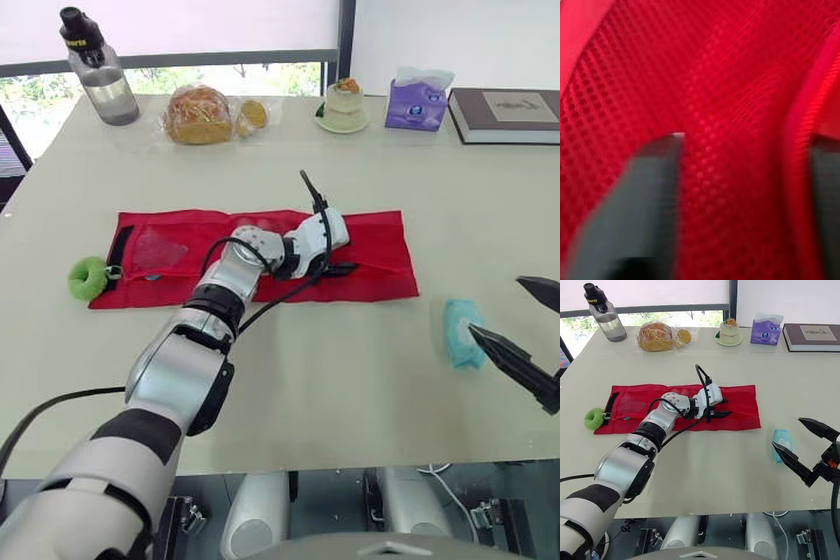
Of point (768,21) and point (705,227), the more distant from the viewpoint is point (768,21).
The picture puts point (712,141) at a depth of eleven centimetres.
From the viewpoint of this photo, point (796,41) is eleven centimetres away.
